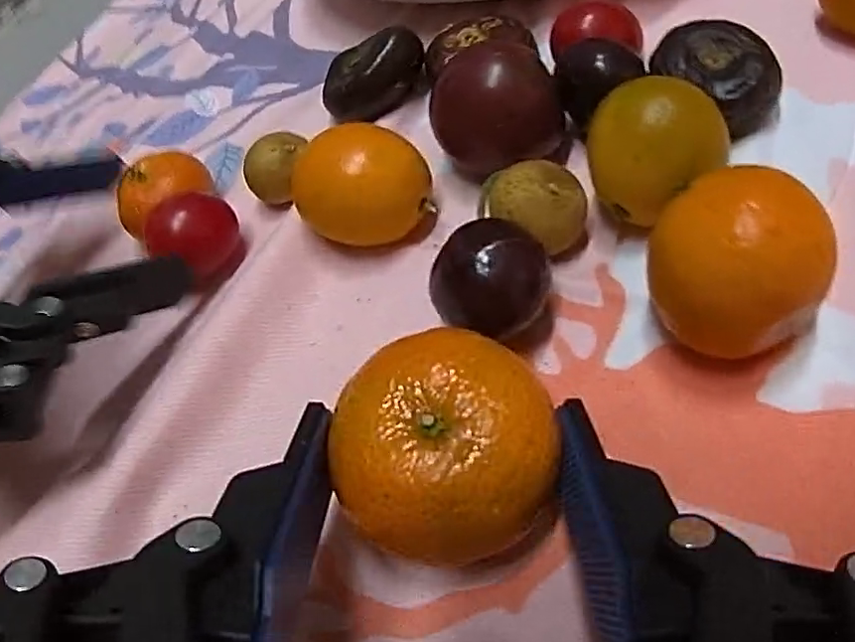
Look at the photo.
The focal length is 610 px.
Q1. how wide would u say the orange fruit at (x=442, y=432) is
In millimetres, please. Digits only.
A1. 42

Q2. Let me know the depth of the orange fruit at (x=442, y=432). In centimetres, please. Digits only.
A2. 10.1

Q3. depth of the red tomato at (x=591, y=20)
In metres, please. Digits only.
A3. 0.181

